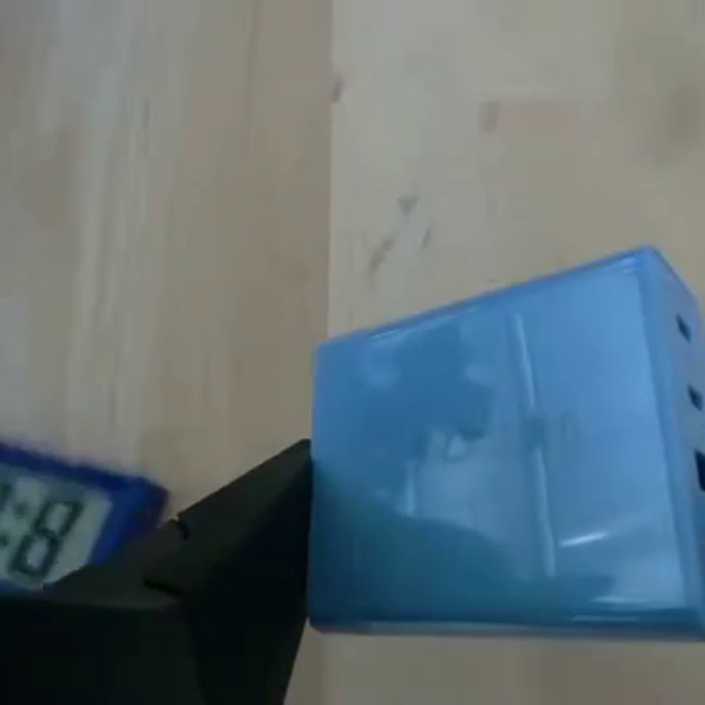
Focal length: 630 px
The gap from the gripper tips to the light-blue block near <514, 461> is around 3.0 centimetres.
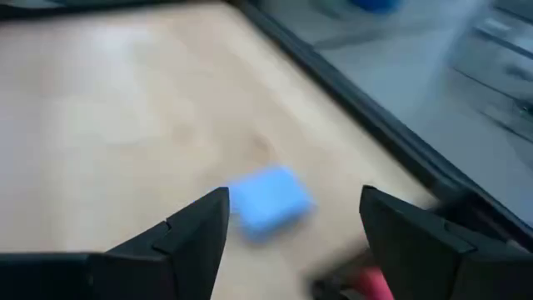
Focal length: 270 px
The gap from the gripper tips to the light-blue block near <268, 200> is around 9.5 centimetres.
